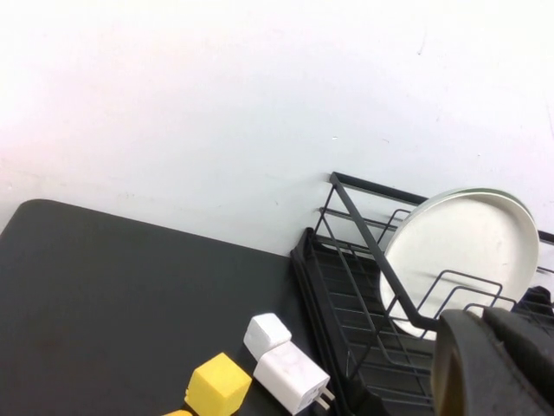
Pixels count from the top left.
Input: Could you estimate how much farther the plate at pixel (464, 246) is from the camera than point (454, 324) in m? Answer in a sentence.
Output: From the viewpoint, the plate at pixel (464, 246) is farther than point (454, 324) by approximately 0.560 meters.
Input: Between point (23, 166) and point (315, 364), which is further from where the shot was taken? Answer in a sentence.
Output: In terms of distance to the camera, between point (315, 364) and point (23, 166) the larger belongs to point (23, 166).
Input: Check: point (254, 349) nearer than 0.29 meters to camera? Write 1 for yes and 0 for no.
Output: 0
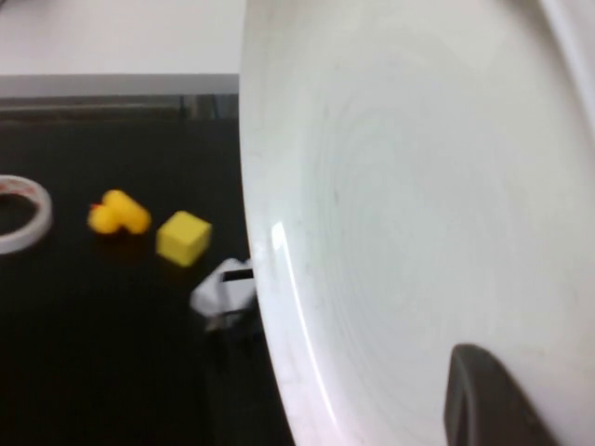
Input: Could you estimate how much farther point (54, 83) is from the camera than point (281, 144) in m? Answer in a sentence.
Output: From the viewpoint, point (54, 83) is farther than point (281, 144) by approximately 0.511 meters.
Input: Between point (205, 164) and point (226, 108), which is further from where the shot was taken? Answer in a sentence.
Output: In terms of distance to the camera, between point (226, 108) and point (205, 164) the larger belongs to point (226, 108).
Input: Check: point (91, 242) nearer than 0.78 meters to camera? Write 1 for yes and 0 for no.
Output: 1
